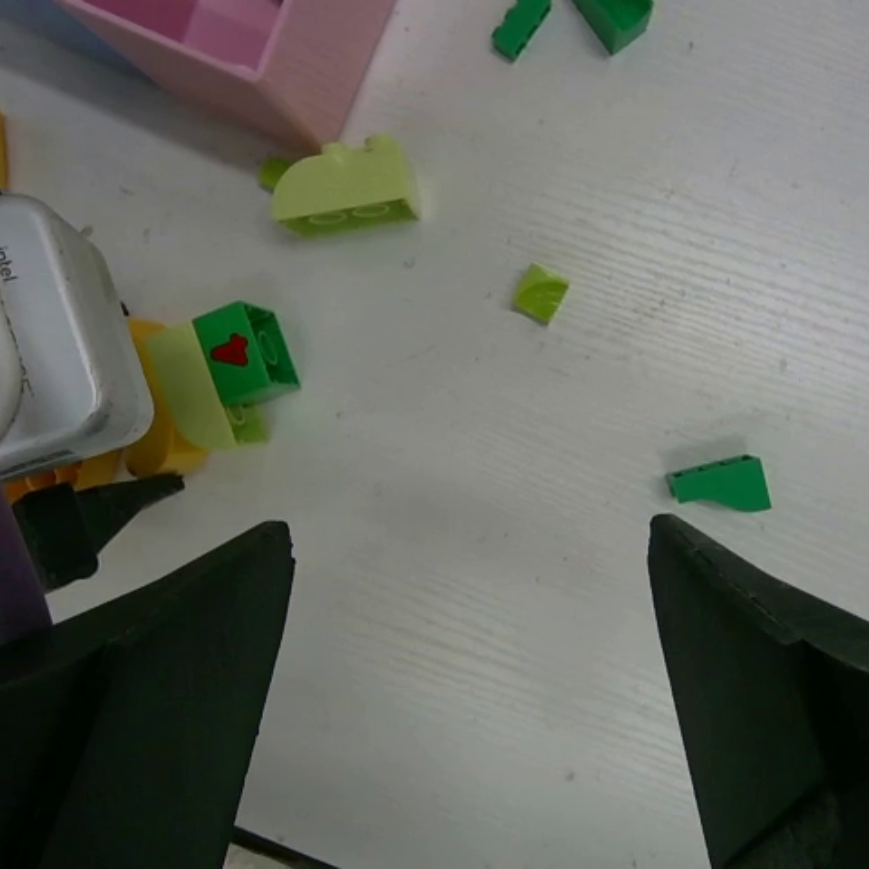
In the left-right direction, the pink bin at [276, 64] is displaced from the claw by 6 cm left.
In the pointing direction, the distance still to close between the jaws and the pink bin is 13 cm.
